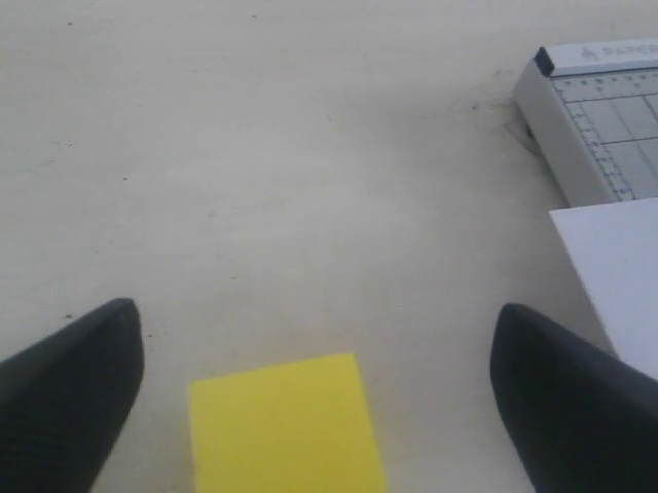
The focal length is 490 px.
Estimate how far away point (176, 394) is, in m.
0.230
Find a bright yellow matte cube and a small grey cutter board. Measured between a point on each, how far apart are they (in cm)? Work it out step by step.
Bright yellow matte cube: at (286, 428), depth ≈ 17.0 cm
Small grey cutter board: at (586, 97), depth ≈ 29.1 cm
Offset in the image plane ≈ 22.0 cm
Depth offset = 29.1 - 17.0 = 12.1 cm
Straight-line distance = √(offset in the image plane² + depth offset²) = √(22.0² + 12.1²) = 25.1 cm
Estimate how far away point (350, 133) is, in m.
0.312
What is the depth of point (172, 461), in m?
0.217
